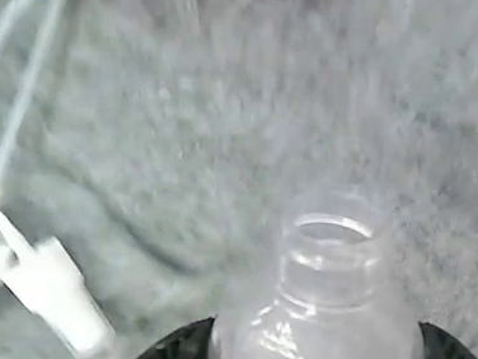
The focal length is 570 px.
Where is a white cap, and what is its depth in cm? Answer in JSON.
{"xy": [45, 279], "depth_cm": 21.0}
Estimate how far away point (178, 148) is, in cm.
21.4
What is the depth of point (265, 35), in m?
0.206
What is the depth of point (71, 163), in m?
0.213
